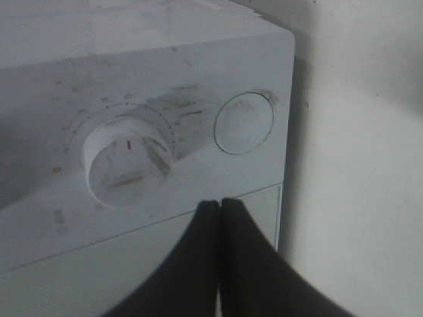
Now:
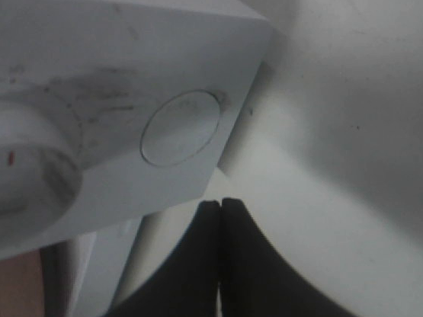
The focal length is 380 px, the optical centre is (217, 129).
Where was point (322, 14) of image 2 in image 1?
[333, 14]
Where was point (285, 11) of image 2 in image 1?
[310, 20]
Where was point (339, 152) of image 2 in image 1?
[371, 116]
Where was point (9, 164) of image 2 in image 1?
[129, 148]
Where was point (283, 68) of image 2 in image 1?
[319, 63]
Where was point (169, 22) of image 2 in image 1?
[210, 50]
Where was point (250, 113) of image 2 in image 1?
[306, 106]
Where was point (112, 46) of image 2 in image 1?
[177, 73]
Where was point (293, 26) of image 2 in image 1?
[317, 30]
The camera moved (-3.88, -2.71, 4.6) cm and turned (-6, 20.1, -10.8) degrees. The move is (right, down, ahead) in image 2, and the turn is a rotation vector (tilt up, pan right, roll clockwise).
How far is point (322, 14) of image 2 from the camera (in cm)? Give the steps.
Same point in image 1: (333, 14)
Lens distortion: small
Without the rotation = (333, 14) rotated by (6, -20.1, 10.8) degrees = (221, -12)
Parallax in x = 221 − 322 = -101 px
Pixels from centre = 221 − 217 = 4 px
Depth = (focal length × move right − pixels from centre × move ahead) ÷ parallax = (380 × (-3.88) − 4 × 4.6) ÷ (-101) = (-1474.4 − 18.4) ÷ (-101) = -1492.8 ÷ (-101) = 14.8 cm
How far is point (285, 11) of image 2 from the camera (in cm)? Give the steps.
Same point in image 1: (310, 20)
Lens distortion: small
Without the rotation = (310, 20) rotated by (6, -20.1, 10.8) degrees = (199, -13)
Parallax in x = 199 − 285 = -86 px
Pixels from centre = 199 − 217 = -18 px
Depth = (focal length × move right − pixels from centre × move ahead) ÷ parallax = (380 × (-3.88) − (-18) × 4.6) ÷ (-86) = (-1474.4 − (-82.8)) ÷ (-86) = -1391.6 ÷ (-86) = 16.2 cm
